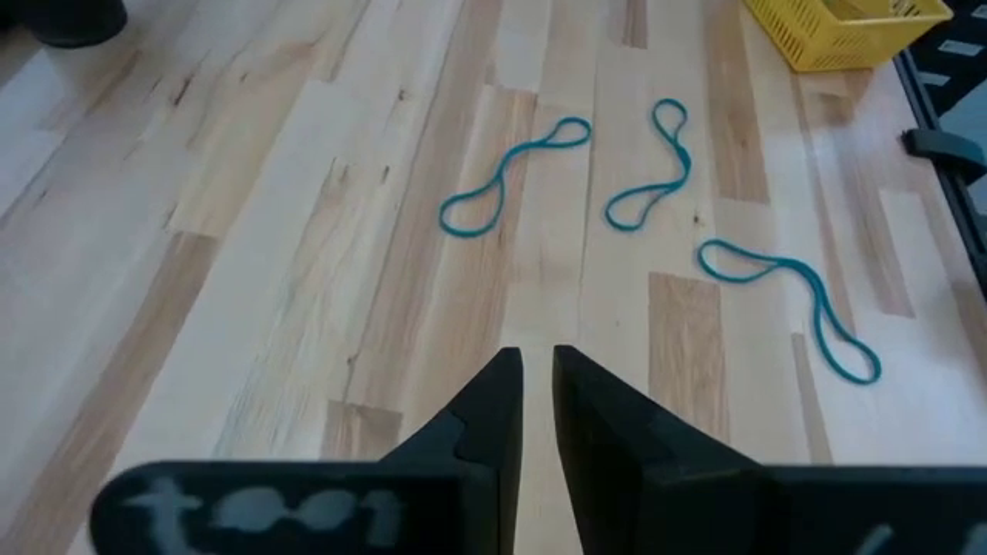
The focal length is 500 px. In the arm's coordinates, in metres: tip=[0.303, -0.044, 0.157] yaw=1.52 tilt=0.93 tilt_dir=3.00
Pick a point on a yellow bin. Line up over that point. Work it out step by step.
Yellow bin: pixel (830, 33)
Spot straight below the gripper: (478, 499)
Error right in the image ~ 0.266 m
Error up in the image ~ 0.337 m
Image right, in the arm's axes = (cos(yaw), sin(yaw)) = (cos(1.52), sin(1.52)) = (0.051, 0.999)
Image up, in the arm's axes = (-sin(yaw), cos(yaw)) = (-0.999, 0.051)
Move = error right * image right + error up * image up = 0.266 * (0.051, 0.999) + 0.337 * (-0.999, 0.051) = (-0.323, 0.283) m
New position = tip + move = (0.303, -0.044) + (-0.323, 0.283) = (-0.020, 0.239) m
Distance to move = sqrt((-0.323)**2 + 0.283**2) = 0.429 m
Already lined up (within 0.02 m)? 0.429 >= 0.02, so no
